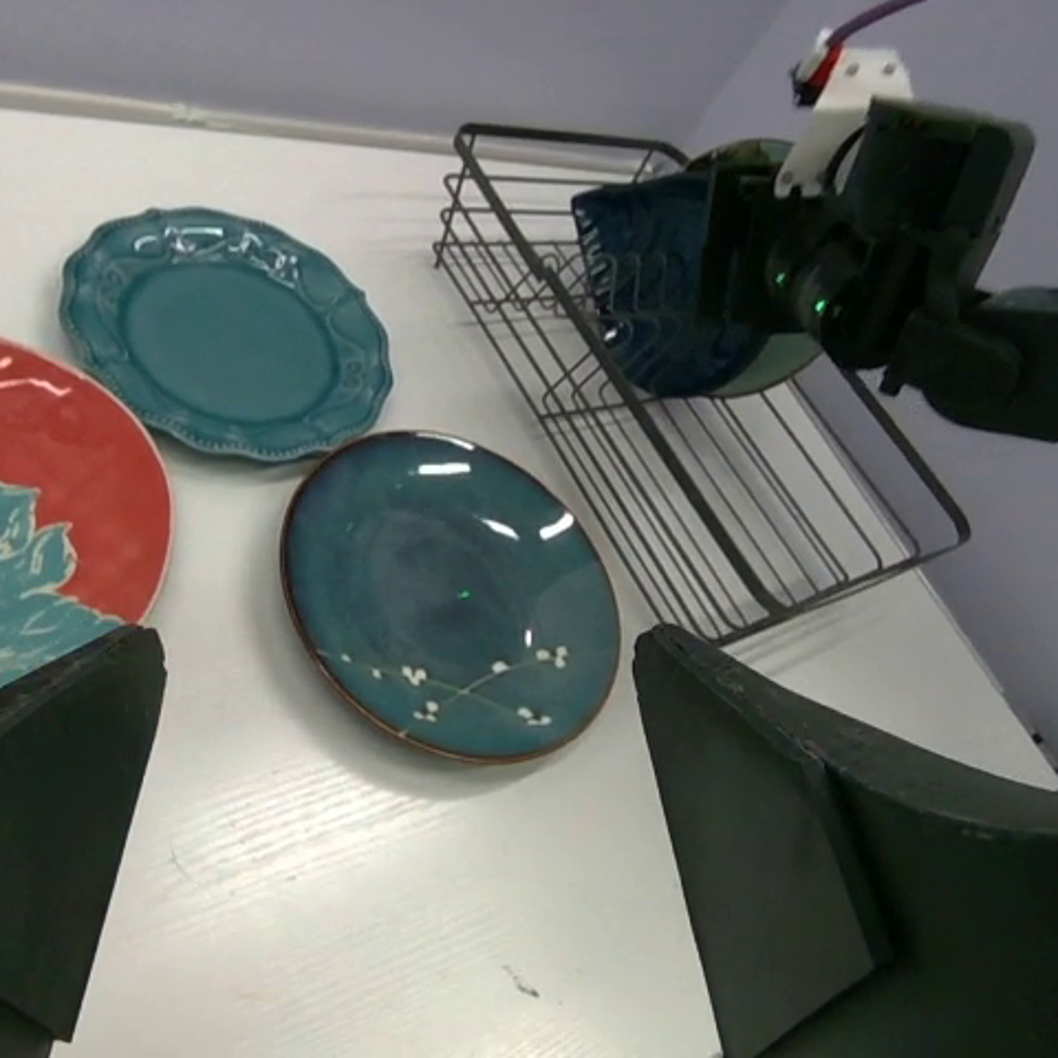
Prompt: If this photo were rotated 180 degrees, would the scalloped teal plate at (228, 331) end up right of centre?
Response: yes

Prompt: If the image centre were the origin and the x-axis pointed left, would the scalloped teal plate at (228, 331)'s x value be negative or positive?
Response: positive

